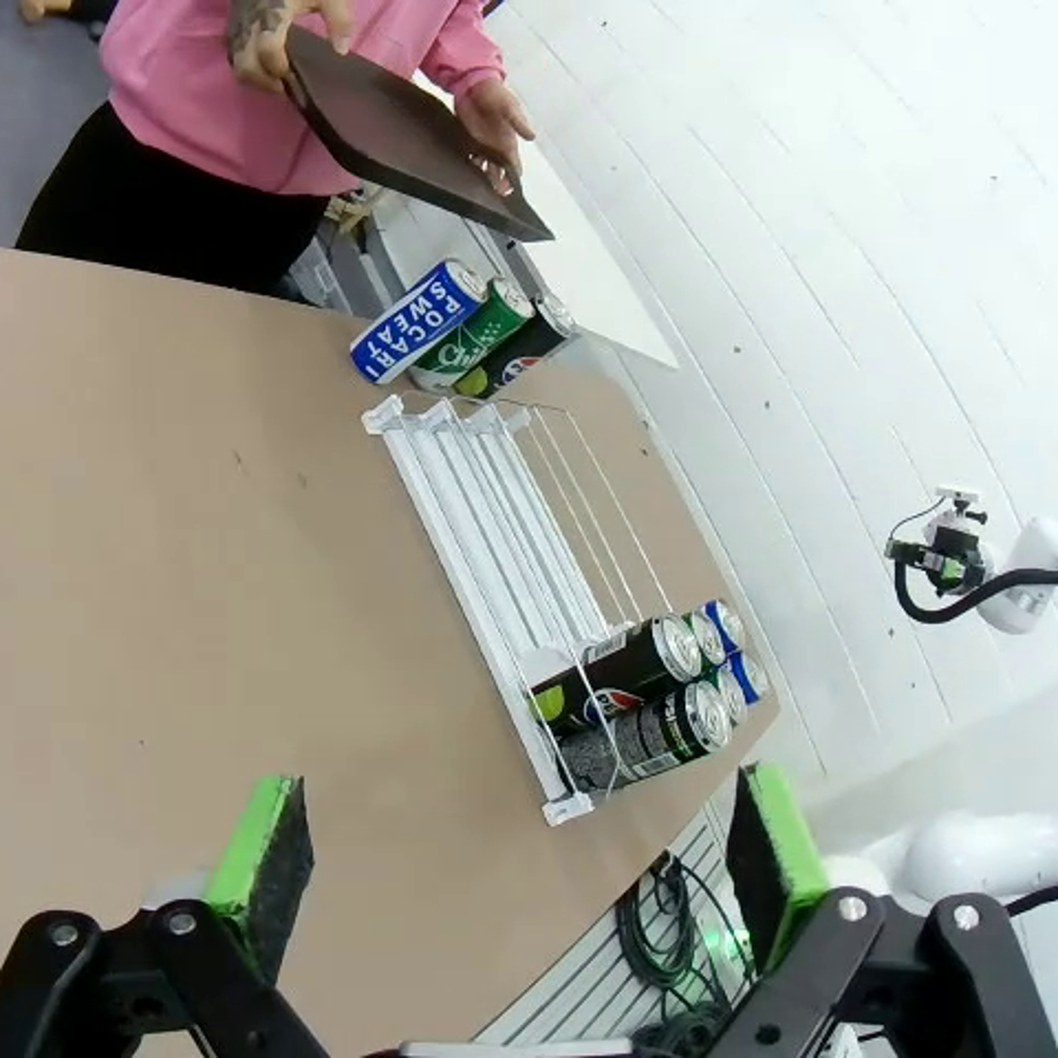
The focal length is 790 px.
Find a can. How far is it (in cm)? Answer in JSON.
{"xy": [450, 292], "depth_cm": 65.4}
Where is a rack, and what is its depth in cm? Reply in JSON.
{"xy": [503, 474], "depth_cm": 80.6}
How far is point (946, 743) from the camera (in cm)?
169.0
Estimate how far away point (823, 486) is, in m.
1.874
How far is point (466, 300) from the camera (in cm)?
65.3
